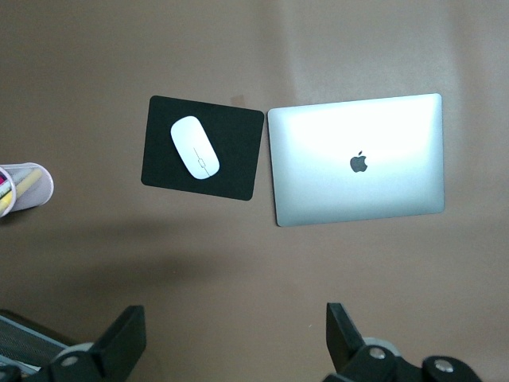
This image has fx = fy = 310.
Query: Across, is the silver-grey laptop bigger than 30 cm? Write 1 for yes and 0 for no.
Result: 0
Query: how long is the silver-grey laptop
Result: At full length, the silver-grey laptop measures close to 30.1 cm.
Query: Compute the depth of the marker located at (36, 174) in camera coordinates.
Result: The scene depth at the marker located at (36, 174) is 53.4 cm.
